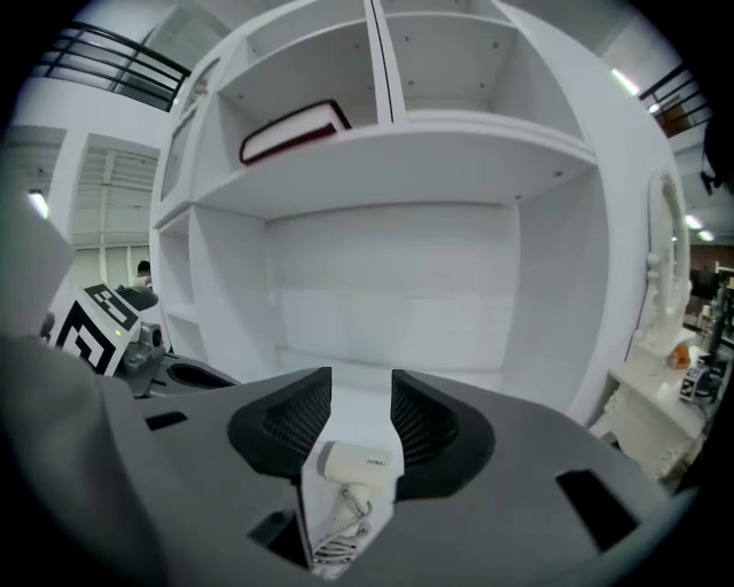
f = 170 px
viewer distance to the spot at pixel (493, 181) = 23.7 centimetres
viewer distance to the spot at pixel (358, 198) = 37.2 centimetres
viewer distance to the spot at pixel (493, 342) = 38.3 centimetres
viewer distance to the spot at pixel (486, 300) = 38.1 centimetres
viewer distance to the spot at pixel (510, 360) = 34.6 centimetres
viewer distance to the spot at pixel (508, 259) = 35.2 centimetres
